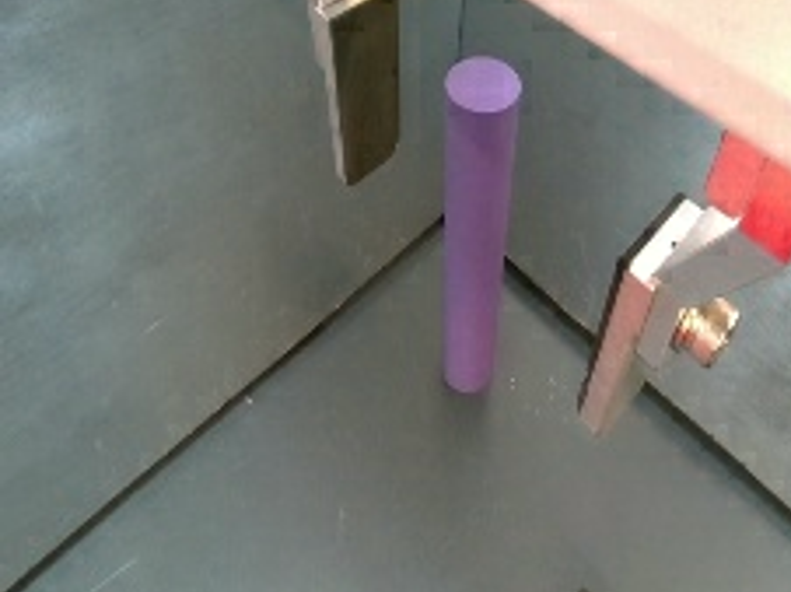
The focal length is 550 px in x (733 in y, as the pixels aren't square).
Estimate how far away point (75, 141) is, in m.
0.287
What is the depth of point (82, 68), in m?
0.287
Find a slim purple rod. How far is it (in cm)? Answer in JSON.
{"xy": [481, 229], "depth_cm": 26.2}
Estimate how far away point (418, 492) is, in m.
0.314
